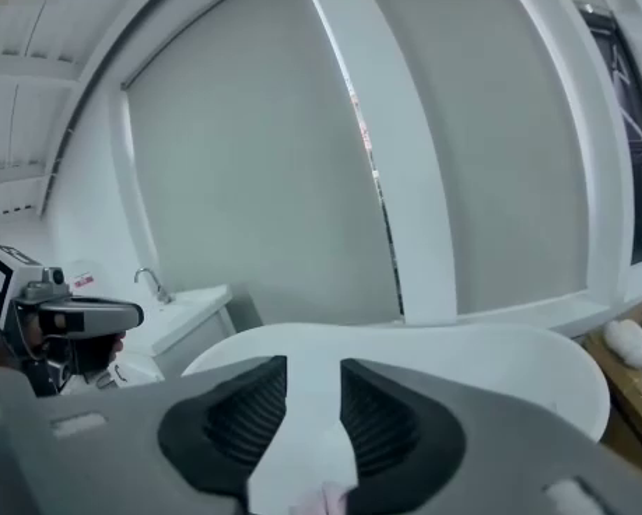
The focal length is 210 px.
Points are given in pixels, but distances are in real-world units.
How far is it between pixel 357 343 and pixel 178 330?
0.723m

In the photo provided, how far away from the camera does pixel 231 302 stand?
1.303 meters

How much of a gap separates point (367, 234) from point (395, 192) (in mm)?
275

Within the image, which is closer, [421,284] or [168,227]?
[421,284]

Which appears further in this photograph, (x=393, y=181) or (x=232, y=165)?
(x=232, y=165)

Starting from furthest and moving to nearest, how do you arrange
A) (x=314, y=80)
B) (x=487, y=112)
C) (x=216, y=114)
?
(x=216, y=114), (x=314, y=80), (x=487, y=112)

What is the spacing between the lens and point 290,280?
1.130m

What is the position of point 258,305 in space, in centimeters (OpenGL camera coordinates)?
(-38.3, -29.7, -124.3)

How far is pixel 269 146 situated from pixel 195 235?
755 millimetres

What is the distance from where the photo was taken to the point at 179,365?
727 mm

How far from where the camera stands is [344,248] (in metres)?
0.999

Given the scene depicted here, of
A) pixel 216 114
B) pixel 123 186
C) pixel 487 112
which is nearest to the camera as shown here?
pixel 487 112

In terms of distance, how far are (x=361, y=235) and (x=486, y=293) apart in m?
0.660

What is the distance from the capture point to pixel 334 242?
3.297 ft

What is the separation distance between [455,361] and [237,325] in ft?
4.167

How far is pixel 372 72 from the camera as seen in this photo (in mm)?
607

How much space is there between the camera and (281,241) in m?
1.079

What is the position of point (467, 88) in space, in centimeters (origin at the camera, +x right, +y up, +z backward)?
(62.7, 70.1, -65.0)

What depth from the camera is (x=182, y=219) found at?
4.065ft

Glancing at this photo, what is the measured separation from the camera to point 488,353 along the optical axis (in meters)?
0.626

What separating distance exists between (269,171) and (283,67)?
21.18 inches

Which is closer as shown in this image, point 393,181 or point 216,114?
point 393,181

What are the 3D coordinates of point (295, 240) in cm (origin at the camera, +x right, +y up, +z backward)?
(-12.6, 8.8, -105.6)
